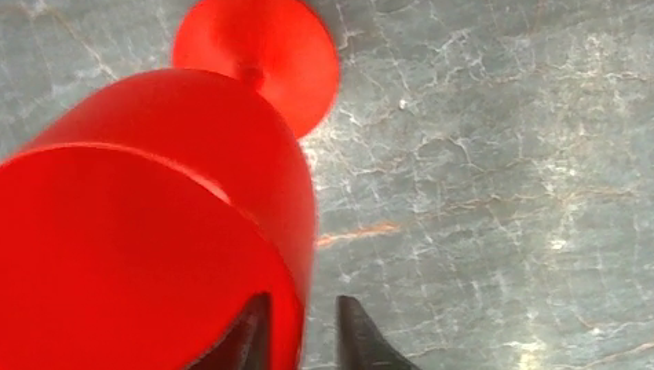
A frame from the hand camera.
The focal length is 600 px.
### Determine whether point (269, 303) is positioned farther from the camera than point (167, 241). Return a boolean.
False

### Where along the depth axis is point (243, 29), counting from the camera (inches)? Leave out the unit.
10.2

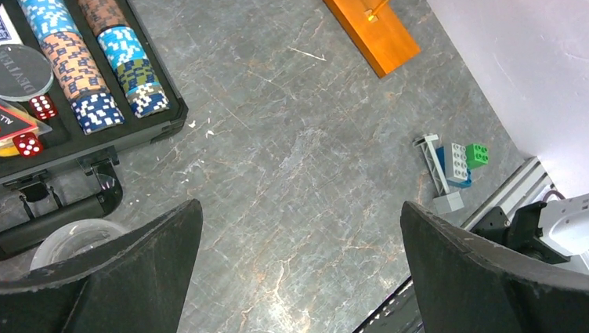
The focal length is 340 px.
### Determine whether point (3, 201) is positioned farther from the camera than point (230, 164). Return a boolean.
False

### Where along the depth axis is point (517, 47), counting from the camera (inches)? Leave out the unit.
26.7

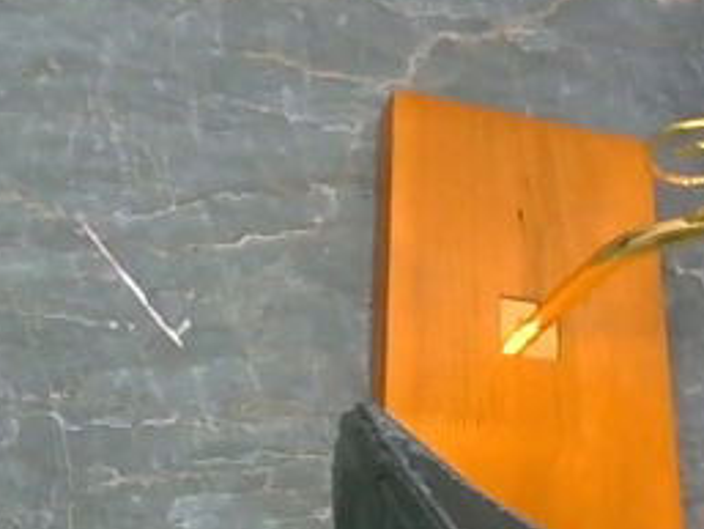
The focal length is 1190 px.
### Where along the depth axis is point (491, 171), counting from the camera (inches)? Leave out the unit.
20.6

